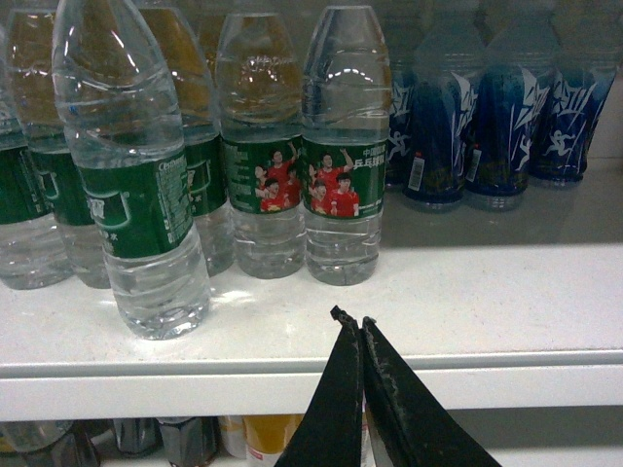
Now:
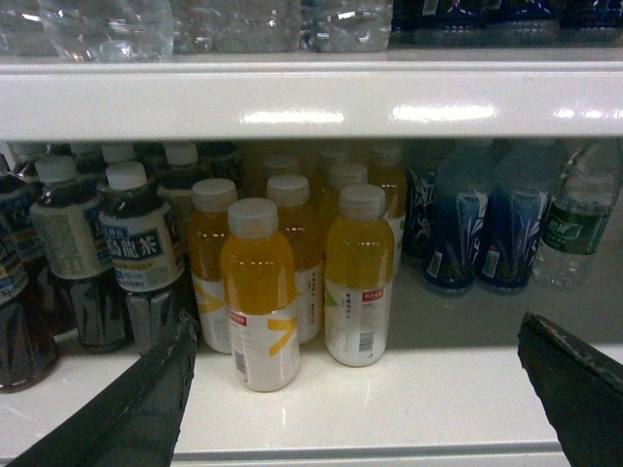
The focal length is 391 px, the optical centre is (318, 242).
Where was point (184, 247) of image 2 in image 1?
hidden
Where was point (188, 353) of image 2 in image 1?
on the gripper
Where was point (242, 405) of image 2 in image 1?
out of view
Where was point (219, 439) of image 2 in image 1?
out of view
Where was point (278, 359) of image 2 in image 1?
out of view
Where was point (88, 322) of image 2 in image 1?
[124, 433]
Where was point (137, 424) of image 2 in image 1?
on the gripper
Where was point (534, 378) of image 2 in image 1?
on the gripper
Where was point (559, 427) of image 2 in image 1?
on the gripper
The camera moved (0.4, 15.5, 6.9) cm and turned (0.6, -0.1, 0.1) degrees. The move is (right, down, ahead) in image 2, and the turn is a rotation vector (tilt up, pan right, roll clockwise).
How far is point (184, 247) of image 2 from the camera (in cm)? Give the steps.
Match in image 1: hidden, so can't triangulate
Depth by eye ≈ 38.4 cm
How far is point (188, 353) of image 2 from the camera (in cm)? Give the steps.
Match in image 1: it moves with the camera, so can't triangulate
Depth by eye ≈ 9.3 cm
